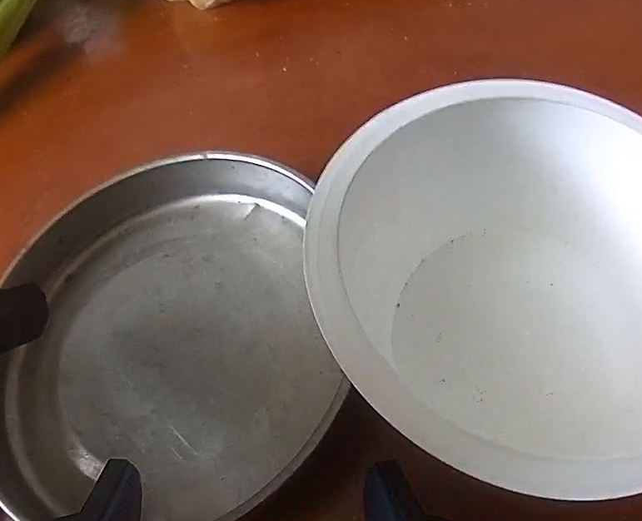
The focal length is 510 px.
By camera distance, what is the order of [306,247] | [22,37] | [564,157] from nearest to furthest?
[306,247] → [564,157] → [22,37]

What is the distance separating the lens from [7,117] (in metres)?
0.29

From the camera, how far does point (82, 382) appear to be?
0.16 meters

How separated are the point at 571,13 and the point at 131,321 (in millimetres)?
288

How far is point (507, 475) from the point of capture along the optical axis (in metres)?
0.07

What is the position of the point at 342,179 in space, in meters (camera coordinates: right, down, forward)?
(0.005, -0.019, 0.118)

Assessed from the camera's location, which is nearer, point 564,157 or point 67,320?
point 564,157

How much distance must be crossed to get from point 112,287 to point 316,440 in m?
0.11

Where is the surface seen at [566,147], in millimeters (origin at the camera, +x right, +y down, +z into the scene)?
(69, -34, 131)

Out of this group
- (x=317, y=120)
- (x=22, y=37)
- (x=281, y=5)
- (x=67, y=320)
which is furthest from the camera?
(x=22, y=37)

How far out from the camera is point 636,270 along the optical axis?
0.13 metres

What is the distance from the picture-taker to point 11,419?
0.15 metres

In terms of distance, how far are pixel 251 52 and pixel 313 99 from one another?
0.06 meters

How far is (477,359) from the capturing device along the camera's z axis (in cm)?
13.7

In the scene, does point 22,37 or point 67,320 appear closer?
point 67,320

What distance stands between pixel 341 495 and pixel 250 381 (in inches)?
1.73

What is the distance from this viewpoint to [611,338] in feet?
0.43

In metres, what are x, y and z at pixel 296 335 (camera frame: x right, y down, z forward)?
(-0.007, 0.023, 0.154)

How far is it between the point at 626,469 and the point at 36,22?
20.81 inches

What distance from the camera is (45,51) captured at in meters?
0.34

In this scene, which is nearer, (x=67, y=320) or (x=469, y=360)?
(x=469, y=360)

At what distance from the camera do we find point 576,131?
0.418 ft

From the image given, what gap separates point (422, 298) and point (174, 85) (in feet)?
0.61
